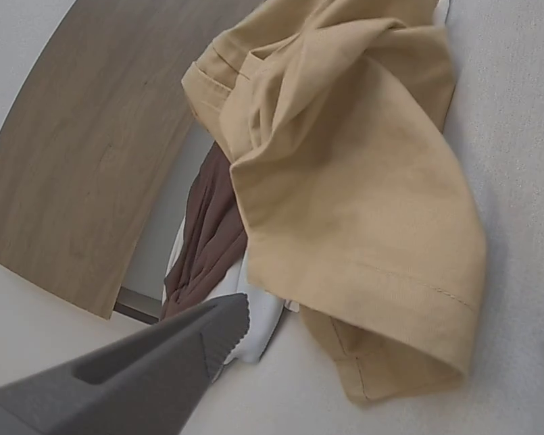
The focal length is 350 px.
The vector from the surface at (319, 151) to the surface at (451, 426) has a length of 5.1 in.
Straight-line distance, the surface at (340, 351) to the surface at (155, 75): 30.7 in.
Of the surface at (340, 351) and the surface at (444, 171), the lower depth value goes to the surface at (444, 171).
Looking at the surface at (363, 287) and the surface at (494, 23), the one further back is the surface at (494, 23).
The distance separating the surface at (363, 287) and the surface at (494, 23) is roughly 6.4 in.
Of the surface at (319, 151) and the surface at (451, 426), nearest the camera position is the surface at (451, 426).
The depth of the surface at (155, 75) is 30.7 in.
